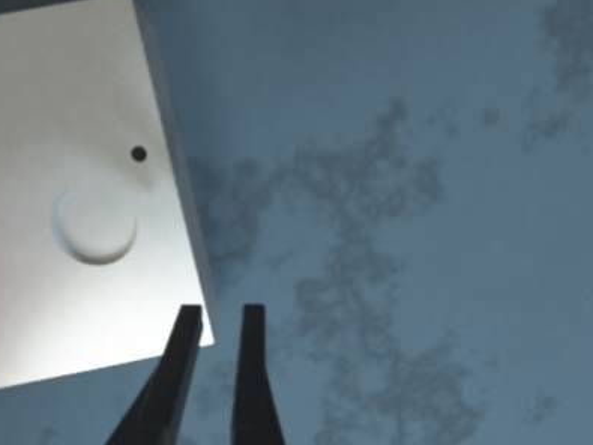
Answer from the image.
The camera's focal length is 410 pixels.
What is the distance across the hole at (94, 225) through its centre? 1.3 inches.
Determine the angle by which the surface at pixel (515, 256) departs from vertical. 90°.
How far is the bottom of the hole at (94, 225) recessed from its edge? 0.2 inches.
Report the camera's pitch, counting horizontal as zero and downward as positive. 78°.
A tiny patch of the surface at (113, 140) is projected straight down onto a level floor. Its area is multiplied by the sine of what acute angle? 90°.
